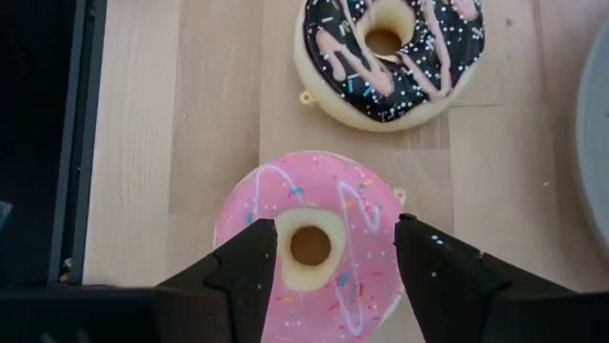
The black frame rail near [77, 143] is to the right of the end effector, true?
nope

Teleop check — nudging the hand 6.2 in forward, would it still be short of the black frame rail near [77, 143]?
nope

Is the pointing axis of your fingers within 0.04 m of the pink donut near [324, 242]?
yep

